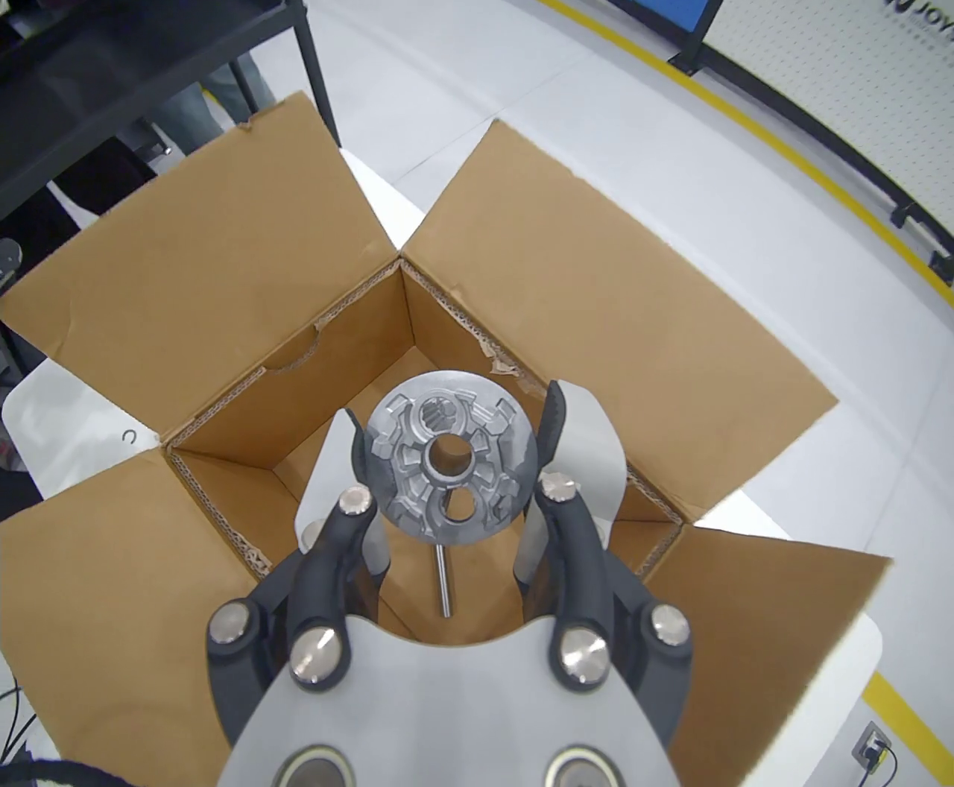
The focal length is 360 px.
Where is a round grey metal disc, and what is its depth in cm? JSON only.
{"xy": [428, 405], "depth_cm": 11.3}
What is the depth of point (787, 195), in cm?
133.1
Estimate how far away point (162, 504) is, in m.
0.223
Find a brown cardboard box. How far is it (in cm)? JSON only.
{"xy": [243, 299], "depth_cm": 23.8}
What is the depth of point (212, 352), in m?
0.240
